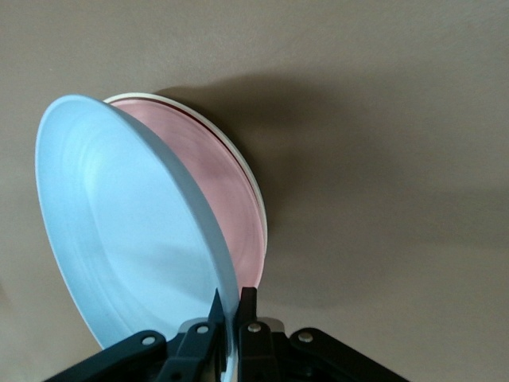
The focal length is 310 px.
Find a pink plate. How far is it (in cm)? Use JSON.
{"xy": [235, 203], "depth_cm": 23.8}
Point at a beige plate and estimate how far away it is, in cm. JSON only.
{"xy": [256, 199], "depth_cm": 23.1}
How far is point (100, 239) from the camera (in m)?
0.24
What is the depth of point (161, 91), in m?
0.24
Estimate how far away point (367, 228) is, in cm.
22.2
